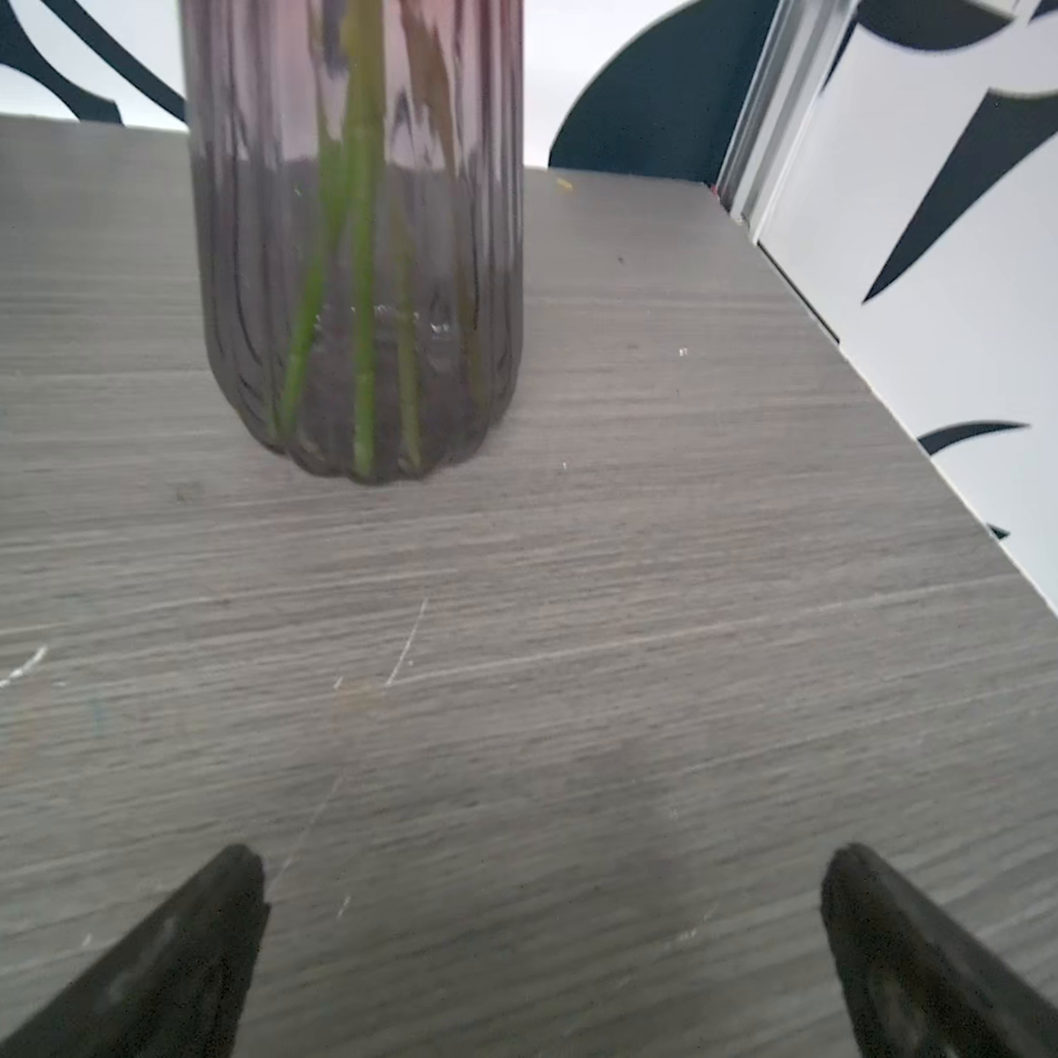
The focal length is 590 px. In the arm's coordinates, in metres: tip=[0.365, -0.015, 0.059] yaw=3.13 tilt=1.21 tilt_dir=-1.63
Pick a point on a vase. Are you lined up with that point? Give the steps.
Vase: pixel (354, 104)
Going straight down, the gripper lands at: (517, 939)
Gap right in the picture ≈ -0.055 m
Gap up in the picture ≈ 0.142 m
Picture right, in the arm's axes = (cos(yaw), sin(yaw)) = (cos(3.13), sin(3.13)) = (-1.000, 0.012)
Picture up, in the arm's axes = (-sin(yaw), cos(yaw)) = (-0.012, -1.000)
Move = gap right × picture right + gap up × picture up = -0.055 × (-1.000, 0.012) + 0.142 × (-0.012, -1.000) = (0.053, -0.143) m
Target = tip + move = (0.365, -0.015) + (0.053, -0.143) = (0.418, -0.158) m
Distance to move = √(0.053² + (-0.143)²) = 0.153 m
Lined up (within 0.02 m)? 0.153 ≥ 0.02, so no
